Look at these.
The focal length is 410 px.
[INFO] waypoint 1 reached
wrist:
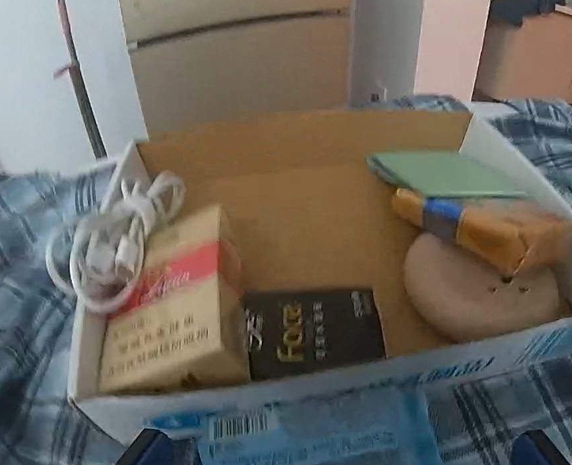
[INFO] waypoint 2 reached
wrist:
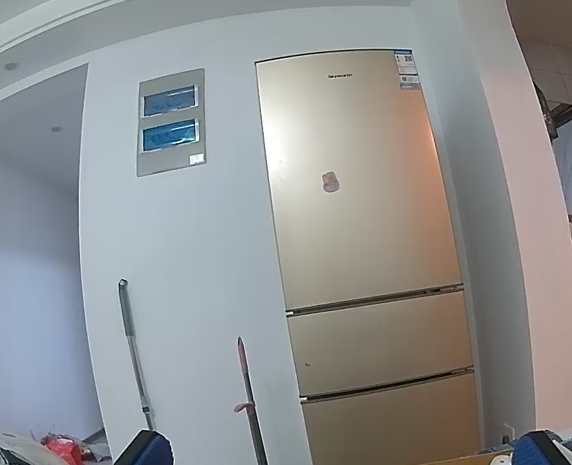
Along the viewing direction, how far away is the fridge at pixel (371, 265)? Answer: By my estimate, the fridge at pixel (371, 265) is 44.4 in from the camera.
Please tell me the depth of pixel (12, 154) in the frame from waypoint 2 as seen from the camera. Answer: Seen from the camera, pixel (12, 154) in the frame from waypoint 2 lies at a depth of 105.3 in.
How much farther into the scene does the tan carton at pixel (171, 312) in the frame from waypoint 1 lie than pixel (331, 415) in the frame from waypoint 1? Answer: The range offset of the tan carton at pixel (171, 312) in the frame from waypoint 1 beyond pixel (331, 415) in the frame from waypoint 1 is 0.9 in.
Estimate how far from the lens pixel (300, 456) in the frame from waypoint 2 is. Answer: The depth of pixel (300, 456) in the frame from waypoint 2 is 58.8 in.
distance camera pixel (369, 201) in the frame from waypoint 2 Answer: In camera coordinates, pixel (369, 201) in the frame from waypoint 2 has a depth of 45.8 in.
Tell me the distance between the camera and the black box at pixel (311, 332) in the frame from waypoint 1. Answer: Along the camera's viewing axis, the black box at pixel (311, 332) in the frame from waypoint 1 is 6.0 in out.
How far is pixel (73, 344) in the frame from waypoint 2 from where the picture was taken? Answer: The camera is separated from pixel (73, 344) in the frame from waypoint 2 by 123.7 in.
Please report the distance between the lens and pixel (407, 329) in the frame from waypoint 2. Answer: The z-distance from the camera to pixel (407, 329) in the frame from waypoint 2 is 42.7 in.
